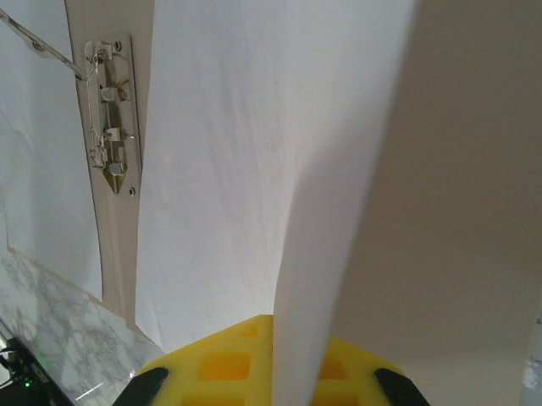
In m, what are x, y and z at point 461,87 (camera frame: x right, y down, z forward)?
(0.059, -0.037, 0.102)

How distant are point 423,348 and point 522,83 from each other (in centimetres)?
9.5

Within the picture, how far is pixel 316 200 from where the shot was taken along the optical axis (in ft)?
0.45

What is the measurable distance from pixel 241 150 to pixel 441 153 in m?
0.09

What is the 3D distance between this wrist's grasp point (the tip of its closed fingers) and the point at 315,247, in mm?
56

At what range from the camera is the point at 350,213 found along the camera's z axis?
131 mm

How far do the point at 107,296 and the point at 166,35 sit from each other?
208mm

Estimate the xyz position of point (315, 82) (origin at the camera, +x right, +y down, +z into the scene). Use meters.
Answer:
(0.017, -0.048, 0.129)

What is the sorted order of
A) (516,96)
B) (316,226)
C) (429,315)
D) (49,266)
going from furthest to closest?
(49,266) → (316,226) → (429,315) → (516,96)

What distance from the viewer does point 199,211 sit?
0.18 m

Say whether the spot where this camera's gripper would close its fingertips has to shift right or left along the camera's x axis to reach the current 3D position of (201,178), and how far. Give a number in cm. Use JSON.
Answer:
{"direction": "left", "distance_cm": 3.7}

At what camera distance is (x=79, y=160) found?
0.843 ft

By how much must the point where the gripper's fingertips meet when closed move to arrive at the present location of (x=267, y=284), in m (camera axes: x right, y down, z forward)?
(-0.002, 0.003, 0.072)

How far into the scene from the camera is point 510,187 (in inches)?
3.94

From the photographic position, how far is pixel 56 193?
0.29 m

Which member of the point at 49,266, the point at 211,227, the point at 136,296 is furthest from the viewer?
the point at 49,266

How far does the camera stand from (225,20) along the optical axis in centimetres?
14.9

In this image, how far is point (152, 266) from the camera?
8.74 inches

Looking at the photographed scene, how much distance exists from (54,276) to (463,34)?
15.27 inches

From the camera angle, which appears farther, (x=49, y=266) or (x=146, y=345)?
(x=49, y=266)

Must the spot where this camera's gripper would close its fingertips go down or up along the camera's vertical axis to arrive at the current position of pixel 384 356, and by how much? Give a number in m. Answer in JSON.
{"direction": "down", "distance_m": 0.025}

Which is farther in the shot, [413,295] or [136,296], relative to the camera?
[136,296]

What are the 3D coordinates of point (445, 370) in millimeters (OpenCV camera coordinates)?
(64, 60, 121)

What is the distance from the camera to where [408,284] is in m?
0.12

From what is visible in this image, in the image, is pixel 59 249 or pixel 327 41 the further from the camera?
pixel 59 249

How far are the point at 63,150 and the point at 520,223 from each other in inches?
11.96
